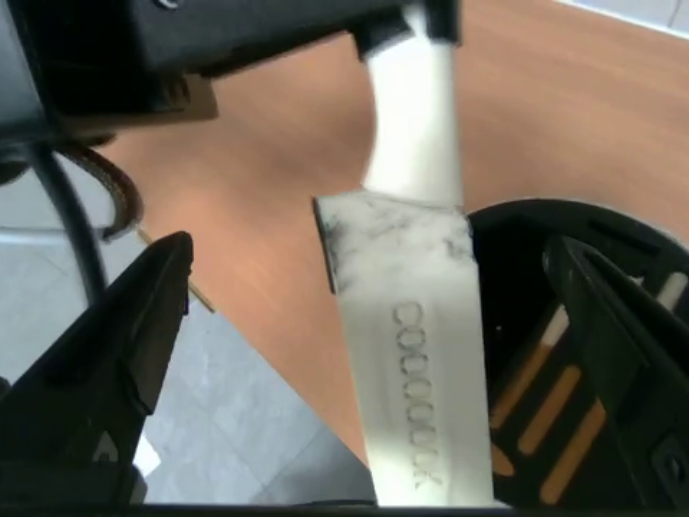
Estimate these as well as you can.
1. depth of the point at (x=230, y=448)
It's about 1260 mm away.
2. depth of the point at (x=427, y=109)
It's about 130 mm away.
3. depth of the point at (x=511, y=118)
It's about 578 mm away.
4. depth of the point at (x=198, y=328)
It's about 1480 mm away.
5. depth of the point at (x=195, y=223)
It's about 565 mm away.
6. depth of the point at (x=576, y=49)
It's about 632 mm away.
